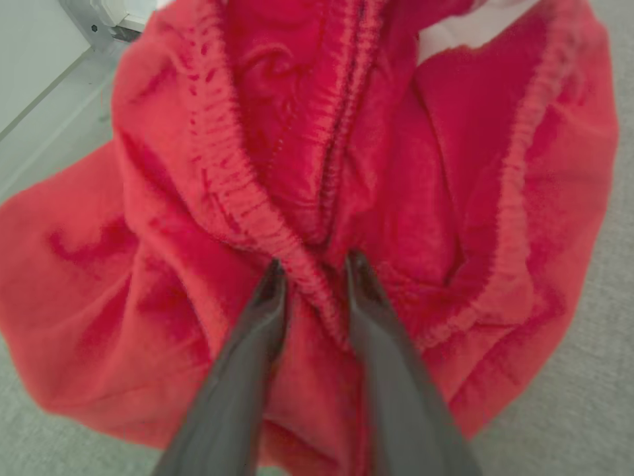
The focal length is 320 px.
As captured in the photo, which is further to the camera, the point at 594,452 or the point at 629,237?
the point at 629,237

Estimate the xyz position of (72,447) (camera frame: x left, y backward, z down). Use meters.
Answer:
(0.079, -0.096, 0.068)

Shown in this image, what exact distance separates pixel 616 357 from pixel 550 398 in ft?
0.082

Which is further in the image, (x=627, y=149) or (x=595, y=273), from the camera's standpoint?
(x=627, y=149)

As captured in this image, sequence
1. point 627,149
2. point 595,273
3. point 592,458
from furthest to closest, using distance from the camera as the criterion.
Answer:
1. point 627,149
2. point 595,273
3. point 592,458

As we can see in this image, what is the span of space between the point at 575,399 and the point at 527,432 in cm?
1.8

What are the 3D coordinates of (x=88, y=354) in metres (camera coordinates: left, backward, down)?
(0.070, -0.093, 0.035)

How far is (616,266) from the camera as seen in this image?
0.104m

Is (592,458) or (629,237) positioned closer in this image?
(592,458)

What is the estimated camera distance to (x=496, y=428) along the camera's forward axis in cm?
8.6

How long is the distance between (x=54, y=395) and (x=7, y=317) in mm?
29

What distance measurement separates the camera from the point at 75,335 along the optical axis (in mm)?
94

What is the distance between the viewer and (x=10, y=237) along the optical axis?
100 mm

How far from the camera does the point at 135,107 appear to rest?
0.101 meters

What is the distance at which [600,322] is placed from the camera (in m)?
0.096

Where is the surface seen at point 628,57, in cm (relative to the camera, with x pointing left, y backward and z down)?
(-15.6, -15.6, -9.0)

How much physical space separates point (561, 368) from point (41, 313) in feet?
0.526

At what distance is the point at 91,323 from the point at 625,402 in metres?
0.160

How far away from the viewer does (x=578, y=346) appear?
0.094 m

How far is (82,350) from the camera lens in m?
0.093

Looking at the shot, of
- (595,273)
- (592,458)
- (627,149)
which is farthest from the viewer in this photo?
(627,149)

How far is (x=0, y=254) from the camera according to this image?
0.097 meters
